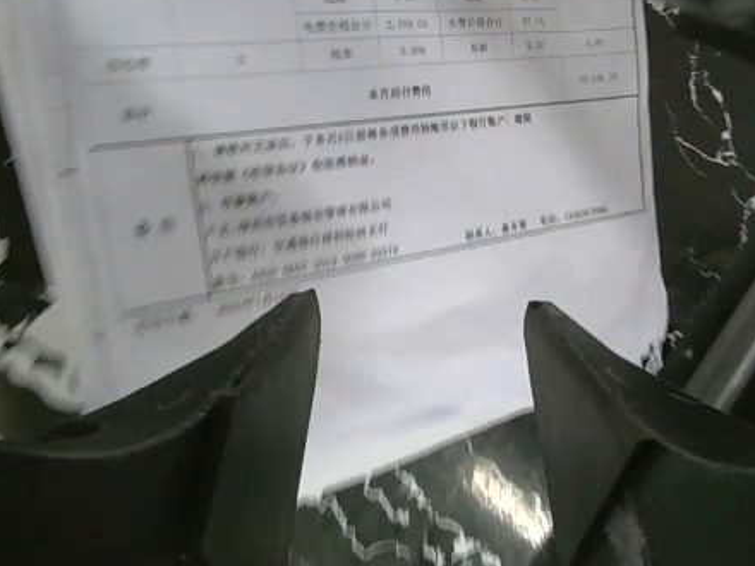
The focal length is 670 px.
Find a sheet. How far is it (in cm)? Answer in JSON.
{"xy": [289, 35], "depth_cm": 20.9}
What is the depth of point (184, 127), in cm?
19.7
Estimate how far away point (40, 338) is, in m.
0.18
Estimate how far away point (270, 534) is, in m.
0.10
